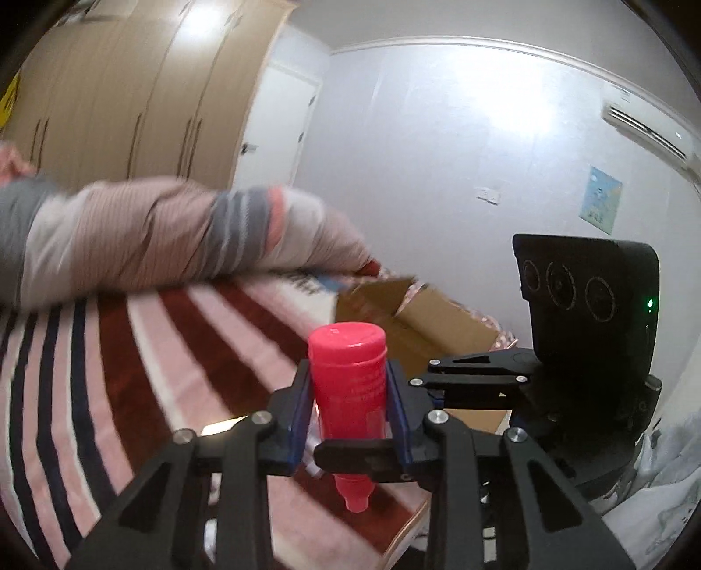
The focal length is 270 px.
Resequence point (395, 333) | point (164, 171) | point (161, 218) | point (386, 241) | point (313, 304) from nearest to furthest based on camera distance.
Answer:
point (395, 333)
point (161, 218)
point (313, 304)
point (164, 171)
point (386, 241)

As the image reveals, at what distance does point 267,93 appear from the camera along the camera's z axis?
6.903 ft

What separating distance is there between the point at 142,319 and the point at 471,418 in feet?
1.825

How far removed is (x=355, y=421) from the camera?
0.328 ft

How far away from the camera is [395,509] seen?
9.25 inches

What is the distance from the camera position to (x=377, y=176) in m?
2.287

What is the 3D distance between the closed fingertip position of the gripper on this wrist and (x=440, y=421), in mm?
65

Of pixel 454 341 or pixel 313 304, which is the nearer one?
pixel 454 341

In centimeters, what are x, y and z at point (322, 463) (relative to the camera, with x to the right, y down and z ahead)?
(-1.2, 7.1, 9.9)

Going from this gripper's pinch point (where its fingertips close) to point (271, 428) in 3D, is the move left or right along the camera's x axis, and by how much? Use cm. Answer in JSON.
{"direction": "left", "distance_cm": 2.3}

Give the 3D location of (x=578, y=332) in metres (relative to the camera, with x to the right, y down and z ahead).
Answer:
(0.101, 0.016, 0.086)

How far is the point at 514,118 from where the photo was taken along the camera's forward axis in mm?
1410

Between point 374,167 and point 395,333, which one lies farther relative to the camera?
point 374,167

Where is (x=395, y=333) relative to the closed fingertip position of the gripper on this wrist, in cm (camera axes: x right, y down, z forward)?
(4.2, -0.2, 11.0)

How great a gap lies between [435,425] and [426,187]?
2237mm

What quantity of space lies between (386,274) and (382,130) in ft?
6.183

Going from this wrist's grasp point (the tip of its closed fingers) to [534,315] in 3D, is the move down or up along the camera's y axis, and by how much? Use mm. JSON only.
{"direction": "up", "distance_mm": 24}

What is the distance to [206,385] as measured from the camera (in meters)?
0.318

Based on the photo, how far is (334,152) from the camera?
2540 mm

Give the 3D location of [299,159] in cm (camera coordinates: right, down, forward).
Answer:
(-59.4, -163.3, 287.4)

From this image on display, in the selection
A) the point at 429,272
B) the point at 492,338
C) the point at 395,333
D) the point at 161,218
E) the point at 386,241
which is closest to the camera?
the point at 395,333

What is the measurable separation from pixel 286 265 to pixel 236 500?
71.8cm

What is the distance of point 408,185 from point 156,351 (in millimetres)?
2199

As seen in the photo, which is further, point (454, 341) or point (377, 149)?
point (377, 149)

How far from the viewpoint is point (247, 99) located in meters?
1.621

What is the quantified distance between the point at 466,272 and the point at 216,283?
182.0 centimetres

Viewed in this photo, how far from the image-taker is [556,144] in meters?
1.263
